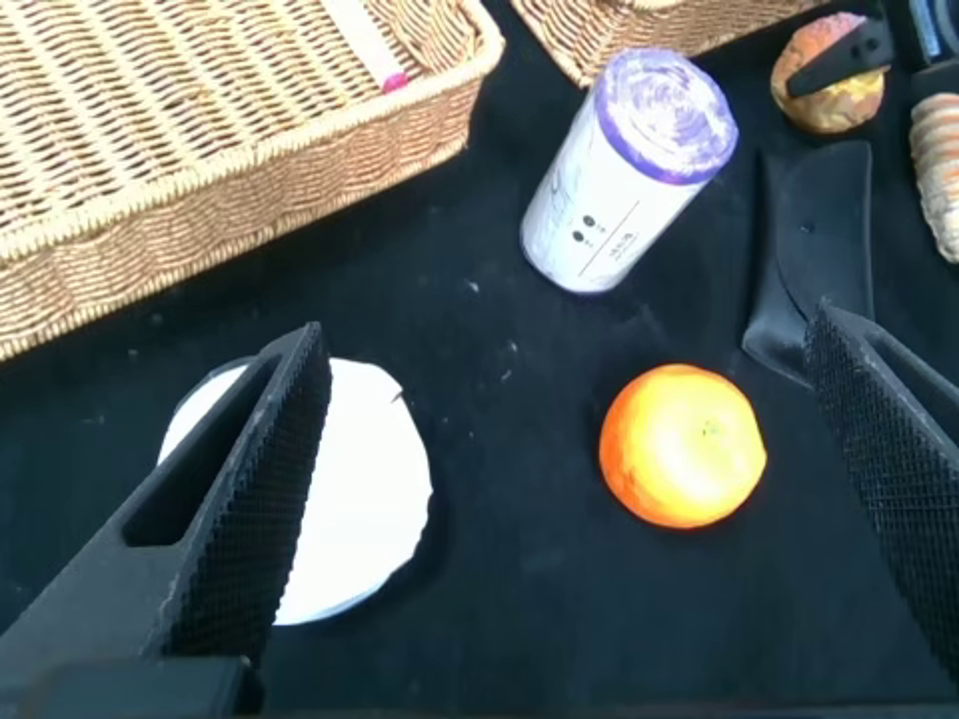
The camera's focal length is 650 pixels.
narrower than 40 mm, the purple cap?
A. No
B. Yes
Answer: A.
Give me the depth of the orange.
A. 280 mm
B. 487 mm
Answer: A.
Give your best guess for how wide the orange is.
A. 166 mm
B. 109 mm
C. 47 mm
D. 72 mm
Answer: D.
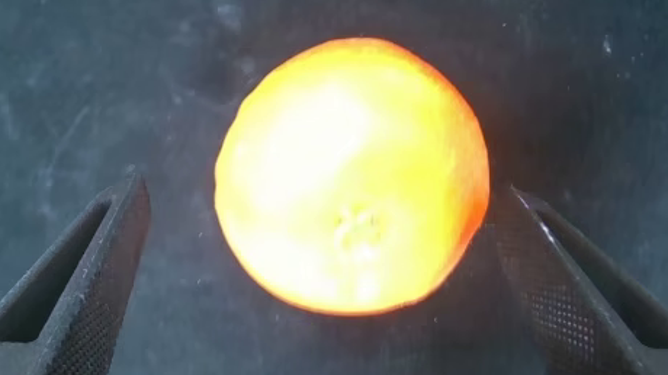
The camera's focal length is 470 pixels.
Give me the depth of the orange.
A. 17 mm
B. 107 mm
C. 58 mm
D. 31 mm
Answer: B.
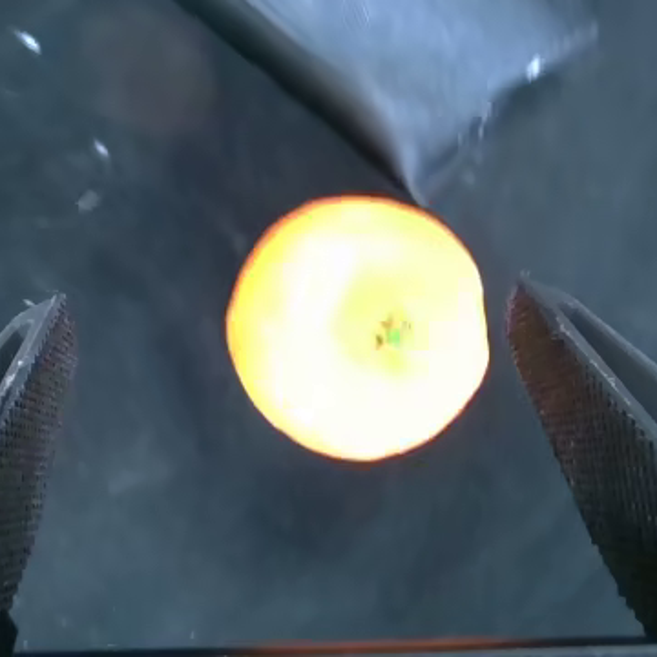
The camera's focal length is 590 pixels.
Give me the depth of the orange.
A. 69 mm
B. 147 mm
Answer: B.
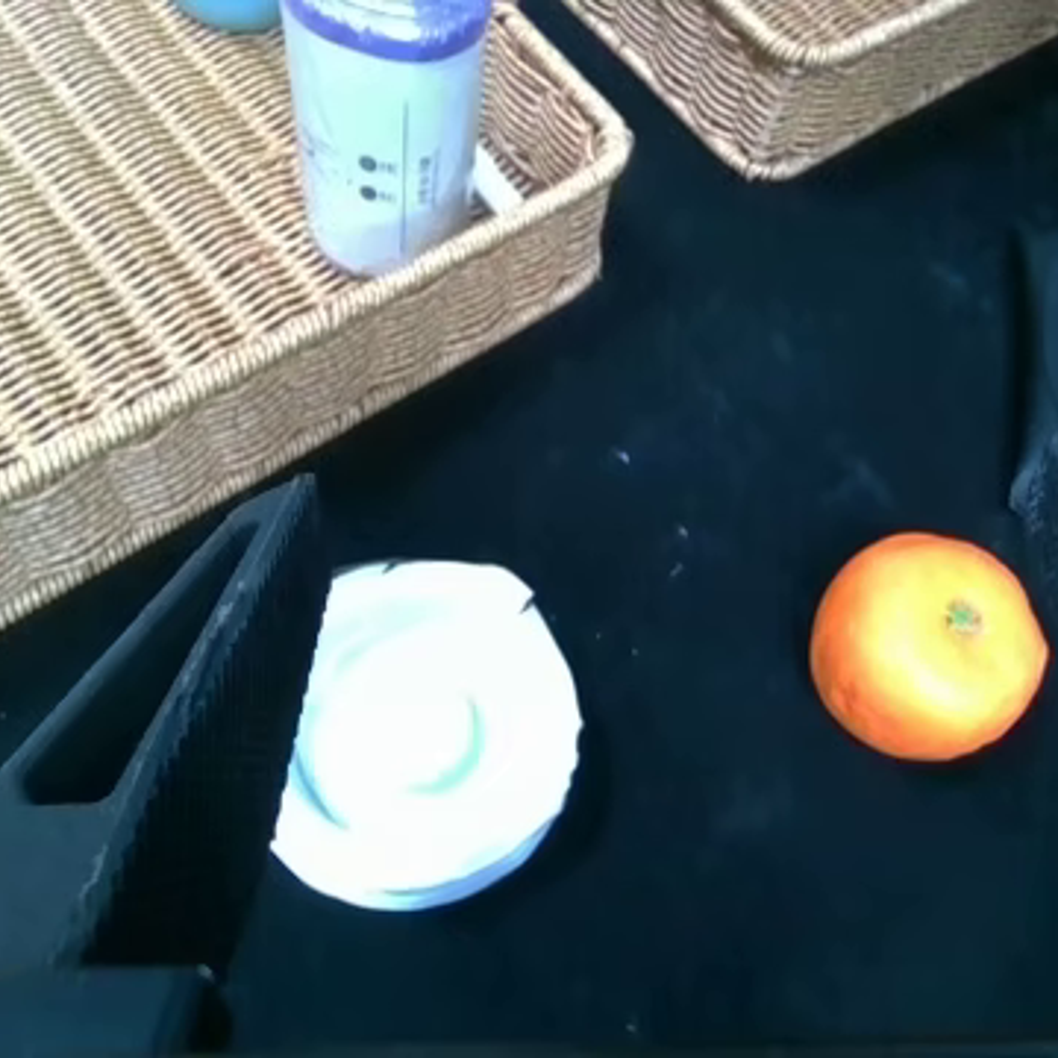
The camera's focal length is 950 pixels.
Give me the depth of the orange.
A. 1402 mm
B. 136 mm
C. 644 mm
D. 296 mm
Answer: D.
